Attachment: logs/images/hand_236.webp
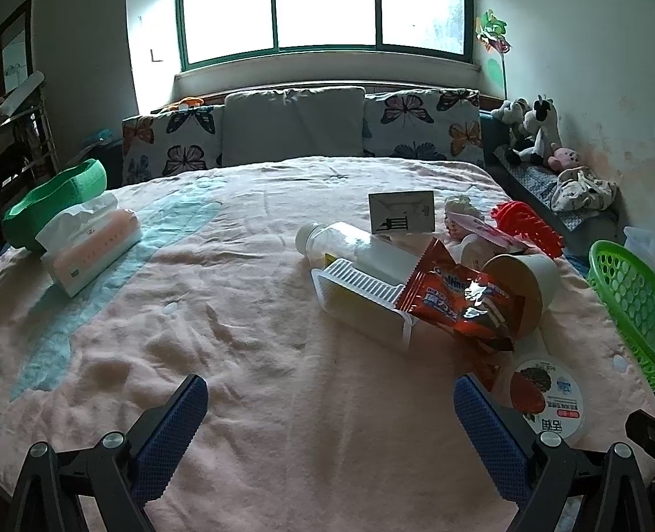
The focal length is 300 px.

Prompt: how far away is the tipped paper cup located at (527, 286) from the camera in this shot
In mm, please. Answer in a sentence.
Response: Seen from the camera, the tipped paper cup located at (527, 286) lies at a depth of 214 millimeters.

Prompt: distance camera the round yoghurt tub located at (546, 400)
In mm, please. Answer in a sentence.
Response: Along the camera's viewing axis, the round yoghurt tub located at (546, 400) is 167 millimeters out.

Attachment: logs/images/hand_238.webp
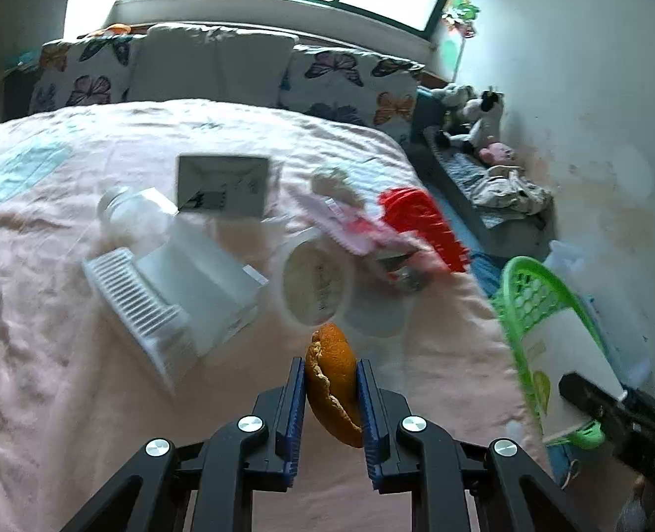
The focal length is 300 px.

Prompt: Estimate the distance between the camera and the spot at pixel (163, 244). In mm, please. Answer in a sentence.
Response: From where the picture was taken, the spot at pixel (163, 244) is about 220 millimeters away.

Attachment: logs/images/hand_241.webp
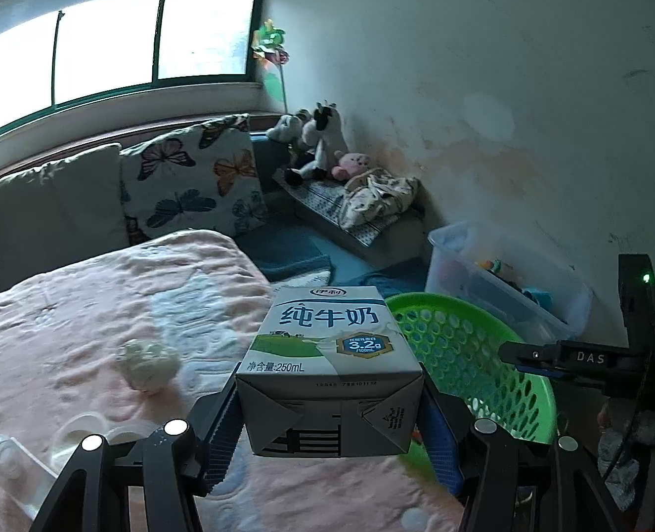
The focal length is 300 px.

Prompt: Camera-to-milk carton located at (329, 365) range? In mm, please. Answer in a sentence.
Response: The z-distance from the camera to the milk carton located at (329, 365) is 97 millimeters.

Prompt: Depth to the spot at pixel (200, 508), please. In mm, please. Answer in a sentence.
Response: Relative to the camera, the spot at pixel (200, 508) sits at a depth of 160 millimeters.

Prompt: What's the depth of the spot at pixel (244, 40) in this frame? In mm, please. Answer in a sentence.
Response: The camera depth at the spot at pixel (244, 40) is 1616 millimeters.

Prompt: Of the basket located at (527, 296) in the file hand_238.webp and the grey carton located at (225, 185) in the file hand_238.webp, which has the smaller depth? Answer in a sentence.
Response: Comparing how far the basket located at (527, 296) in the file hand_238.webp and the grey carton located at (225, 185) in the file hand_238.webp are from the camera, the nearer is the grey carton.

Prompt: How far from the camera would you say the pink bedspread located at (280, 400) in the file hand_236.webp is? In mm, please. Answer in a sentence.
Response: The camera depth at the pink bedspread located at (280, 400) in the file hand_236.webp is 204 millimeters.

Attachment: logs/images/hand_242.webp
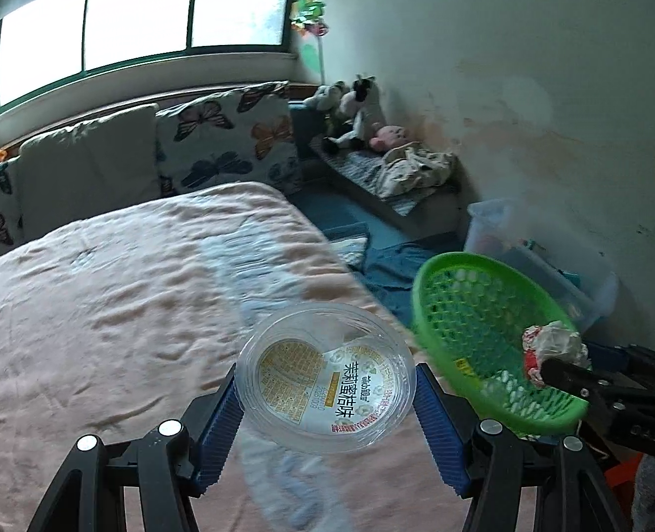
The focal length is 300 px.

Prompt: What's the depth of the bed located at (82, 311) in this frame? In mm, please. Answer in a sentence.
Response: The distance from the camera to the bed located at (82, 311) comes out to 254 millimeters.

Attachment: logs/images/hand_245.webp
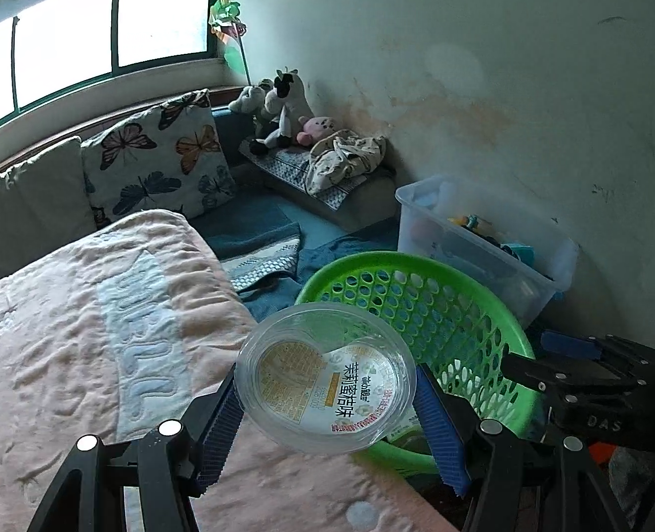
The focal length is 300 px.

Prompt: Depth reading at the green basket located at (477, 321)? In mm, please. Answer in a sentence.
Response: Looking through the camera, the green basket located at (477, 321) is about 354 millimeters away.

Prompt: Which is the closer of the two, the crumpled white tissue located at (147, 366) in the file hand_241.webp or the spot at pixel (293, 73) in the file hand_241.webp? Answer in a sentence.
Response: Comparing the crumpled white tissue located at (147, 366) in the file hand_241.webp and the spot at pixel (293, 73) in the file hand_241.webp, the smaller distance from the camera belongs to the crumpled white tissue located at (147, 366) in the file hand_241.webp.

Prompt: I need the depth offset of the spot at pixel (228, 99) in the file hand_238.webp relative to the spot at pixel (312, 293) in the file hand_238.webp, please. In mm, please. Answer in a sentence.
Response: The spot at pixel (228, 99) in the file hand_238.webp is farther from the camera than the spot at pixel (312, 293) in the file hand_238.webp by 732 millimeters.

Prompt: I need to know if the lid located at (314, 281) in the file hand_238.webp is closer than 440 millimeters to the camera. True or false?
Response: true

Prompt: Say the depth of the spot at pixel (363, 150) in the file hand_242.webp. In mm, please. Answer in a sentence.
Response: From the lens, the spot at pixel (363, 150) in the file hand_242.webp is about 1183 millimeters away.

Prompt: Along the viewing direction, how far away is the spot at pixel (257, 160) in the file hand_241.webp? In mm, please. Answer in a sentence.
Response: The distance between the lens and the spot at pixel (257, 160) in the file hand_241.webp is 1280 millimeters.

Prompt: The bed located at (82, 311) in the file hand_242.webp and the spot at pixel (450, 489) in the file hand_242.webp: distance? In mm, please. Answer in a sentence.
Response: In the real scene, the bed located at (82, 311) in the file hand_242.webp and the spot at pixel (450, 489) in the file hand_242.webp are separated by 391 millimeters, point to point.

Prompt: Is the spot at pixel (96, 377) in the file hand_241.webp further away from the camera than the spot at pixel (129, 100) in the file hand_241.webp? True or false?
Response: false

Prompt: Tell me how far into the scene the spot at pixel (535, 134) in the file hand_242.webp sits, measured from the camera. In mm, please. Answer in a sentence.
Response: From the look of it, the spot at pixel (535, 134) in the file hand_242.webp is 716 millimeters from the camera.

